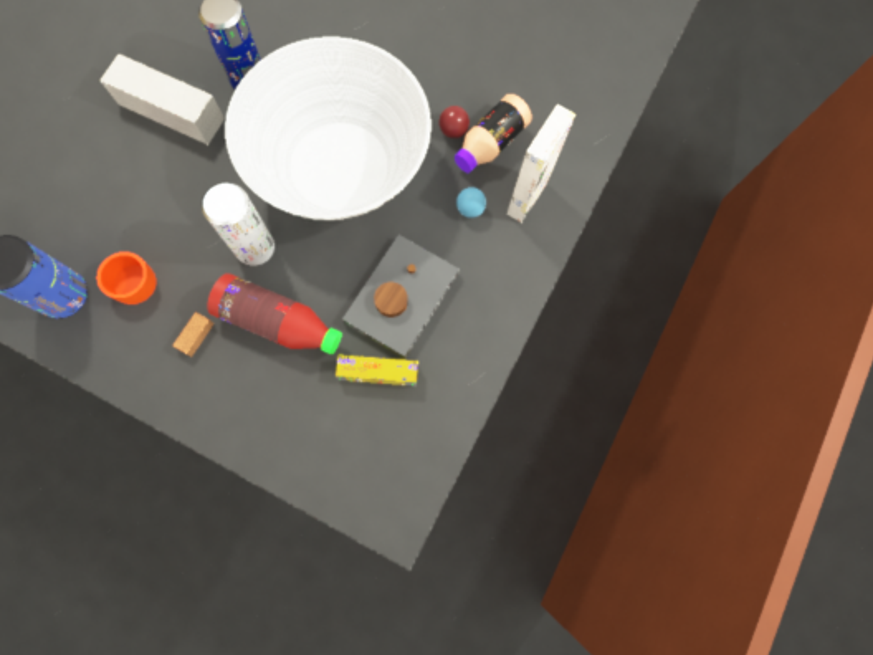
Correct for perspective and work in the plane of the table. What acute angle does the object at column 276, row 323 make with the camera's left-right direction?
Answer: 23 degrees
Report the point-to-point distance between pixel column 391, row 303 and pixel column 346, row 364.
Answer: 3.8 in
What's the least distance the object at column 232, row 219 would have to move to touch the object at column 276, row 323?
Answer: 1.0 in
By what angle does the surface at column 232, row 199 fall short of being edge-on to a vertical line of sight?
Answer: 89 degrees
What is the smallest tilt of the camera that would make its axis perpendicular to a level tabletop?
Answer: 15 degrees
